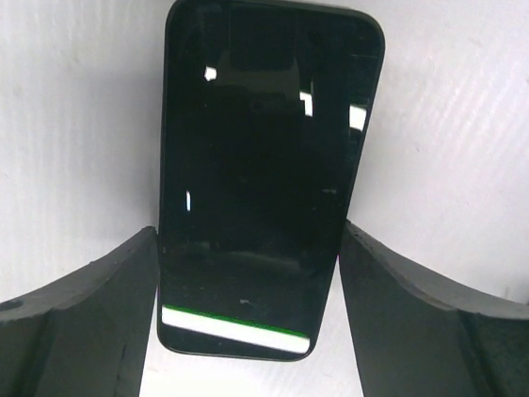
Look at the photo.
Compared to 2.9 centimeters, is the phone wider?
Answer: Yes.
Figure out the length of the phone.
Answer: 14.5 centimeters.
